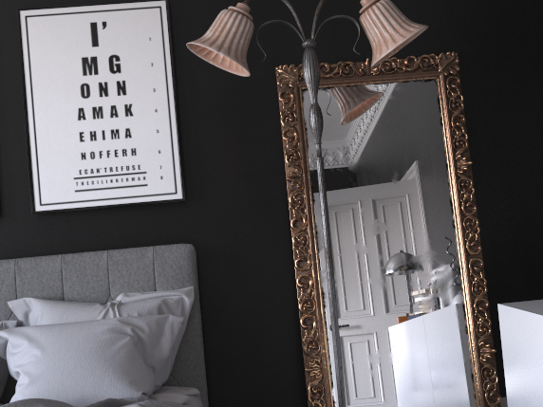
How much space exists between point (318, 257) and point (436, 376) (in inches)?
33.6

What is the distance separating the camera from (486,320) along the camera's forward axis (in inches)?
171

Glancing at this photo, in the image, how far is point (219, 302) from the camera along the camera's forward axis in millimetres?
4435

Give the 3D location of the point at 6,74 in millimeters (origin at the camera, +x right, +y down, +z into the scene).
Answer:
(-1390, -677, 4426)

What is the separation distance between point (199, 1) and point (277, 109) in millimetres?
712

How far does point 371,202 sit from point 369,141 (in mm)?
323

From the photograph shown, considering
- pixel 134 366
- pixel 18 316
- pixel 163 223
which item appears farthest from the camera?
pixel 163 223

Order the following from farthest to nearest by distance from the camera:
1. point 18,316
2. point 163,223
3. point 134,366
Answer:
point 163,223 → point 18,316 → point 134,366

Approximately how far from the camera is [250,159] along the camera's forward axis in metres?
4.47

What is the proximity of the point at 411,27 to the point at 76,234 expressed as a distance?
6.60 ft

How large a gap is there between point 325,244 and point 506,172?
131cm

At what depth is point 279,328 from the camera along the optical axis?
445 cm

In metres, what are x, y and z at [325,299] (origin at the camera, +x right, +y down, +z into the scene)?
(0.28, 0.49, 4.33)

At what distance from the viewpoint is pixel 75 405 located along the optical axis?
3.57 metres

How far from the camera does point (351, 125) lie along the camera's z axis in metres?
4.44

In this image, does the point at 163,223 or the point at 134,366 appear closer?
the point at 134,366

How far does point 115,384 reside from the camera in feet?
11.8

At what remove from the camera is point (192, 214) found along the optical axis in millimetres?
4445

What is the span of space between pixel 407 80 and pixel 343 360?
4.98ft

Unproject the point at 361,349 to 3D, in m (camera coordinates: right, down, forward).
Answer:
(0.46, 0.75, 4.31)

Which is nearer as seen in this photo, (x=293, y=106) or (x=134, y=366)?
(x=134, y=366)

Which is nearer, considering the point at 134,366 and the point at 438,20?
the point at 134,366

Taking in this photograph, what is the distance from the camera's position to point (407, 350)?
4313 millimetres
